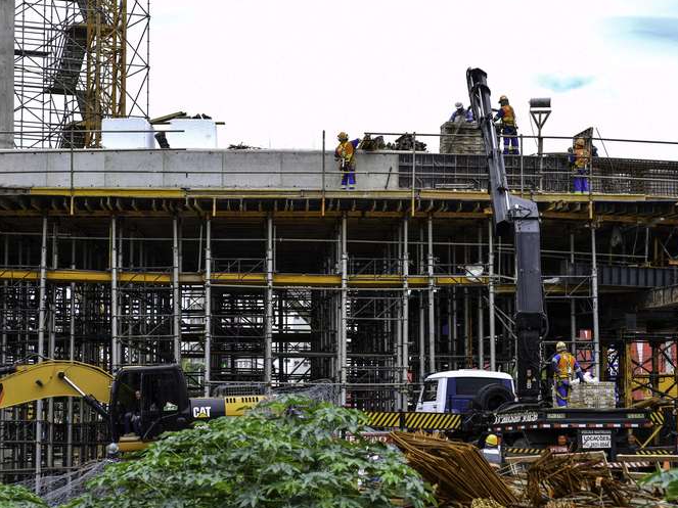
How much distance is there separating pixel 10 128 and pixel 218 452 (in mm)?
29196

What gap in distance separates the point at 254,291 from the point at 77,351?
6.52 metres

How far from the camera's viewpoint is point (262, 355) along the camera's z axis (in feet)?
118

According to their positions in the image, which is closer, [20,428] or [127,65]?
[20,428]

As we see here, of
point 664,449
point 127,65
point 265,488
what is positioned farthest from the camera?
point 127,65

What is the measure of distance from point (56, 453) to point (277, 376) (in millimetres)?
8119

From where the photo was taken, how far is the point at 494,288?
3257 cm

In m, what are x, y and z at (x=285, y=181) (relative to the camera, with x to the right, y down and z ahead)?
(-1.53, -2.08, 33.13)

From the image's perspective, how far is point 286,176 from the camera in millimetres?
33134

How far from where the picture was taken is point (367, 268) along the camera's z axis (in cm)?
3803

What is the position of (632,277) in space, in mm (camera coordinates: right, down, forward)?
(8458, 678, 33209)

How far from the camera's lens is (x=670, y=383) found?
40754 millimetres

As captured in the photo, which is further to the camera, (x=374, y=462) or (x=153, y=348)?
(x=153, y=348)

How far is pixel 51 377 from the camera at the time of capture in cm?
2259

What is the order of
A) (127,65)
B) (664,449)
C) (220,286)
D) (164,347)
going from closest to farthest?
(664,449)
(220,286)
(164,347)
(127,65)

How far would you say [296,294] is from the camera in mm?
44539

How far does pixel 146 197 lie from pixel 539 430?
558 inches

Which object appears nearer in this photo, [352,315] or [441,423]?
[441,423]

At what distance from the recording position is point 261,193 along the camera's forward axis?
104ft

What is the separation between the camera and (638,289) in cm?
3371

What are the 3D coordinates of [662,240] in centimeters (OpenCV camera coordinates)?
(1010, -42, 3601)

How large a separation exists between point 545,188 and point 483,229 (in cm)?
231

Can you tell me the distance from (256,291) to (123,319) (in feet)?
14.0
